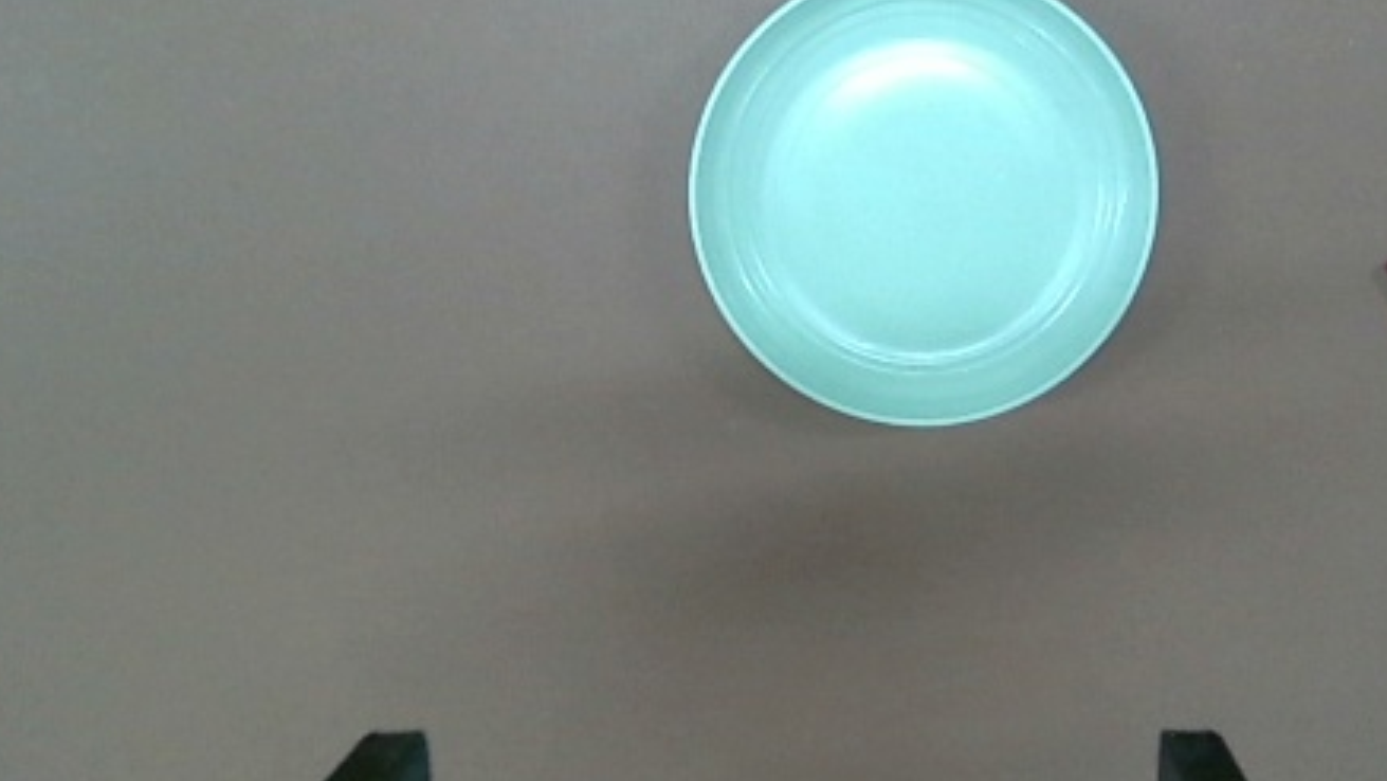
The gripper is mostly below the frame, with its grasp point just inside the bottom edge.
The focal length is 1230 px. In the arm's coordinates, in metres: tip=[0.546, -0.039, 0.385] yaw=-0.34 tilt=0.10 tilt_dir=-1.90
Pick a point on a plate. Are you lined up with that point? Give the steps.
Plate: pixel (925, 150)
Going straight down, the gripper lands at: (852, 268)
Gap right in the image ≈ 0.032 m
Gap up in the image ≈ 0.051 m
Image right, in the arm's axes = (cos(yaw), sin(yaw)) = (cos(-0.34), sin(-0.34)) = (0.943, -0.333)
Image up, in the arm's axes = (-sin(yaw), cos(yaw)) = (0.333, 0.943)
Move = gap right · image right + gap up · image up = 0.032 · (0.943, -0.333) + 0.051 · (0.333, 0.943) = (0.047, 0.037) m
New position = tip + move = (0.546, -0.039) + (0.047, 0.037) = (0.593, -0.002) m
Length of the move = √(0.047² + 0.037²) = 0.060 m
Lined up (within 0.02 m)? 0.060 ≥ 0.02, so no
